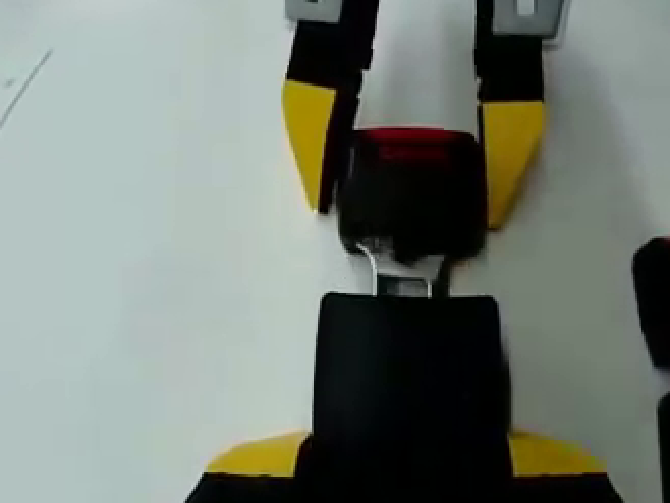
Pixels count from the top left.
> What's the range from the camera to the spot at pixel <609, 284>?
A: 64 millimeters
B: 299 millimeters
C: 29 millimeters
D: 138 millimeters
D
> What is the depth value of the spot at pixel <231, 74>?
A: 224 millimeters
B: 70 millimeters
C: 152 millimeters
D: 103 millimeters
A
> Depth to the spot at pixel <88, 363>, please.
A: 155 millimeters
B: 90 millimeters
A
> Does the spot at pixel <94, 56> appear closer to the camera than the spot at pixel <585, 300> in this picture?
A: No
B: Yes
A
